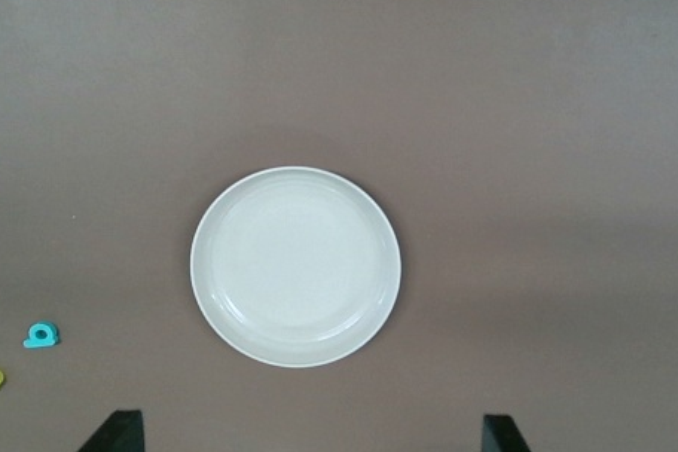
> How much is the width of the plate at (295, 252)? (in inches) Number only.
7.8
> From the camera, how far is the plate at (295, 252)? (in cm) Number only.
56.1
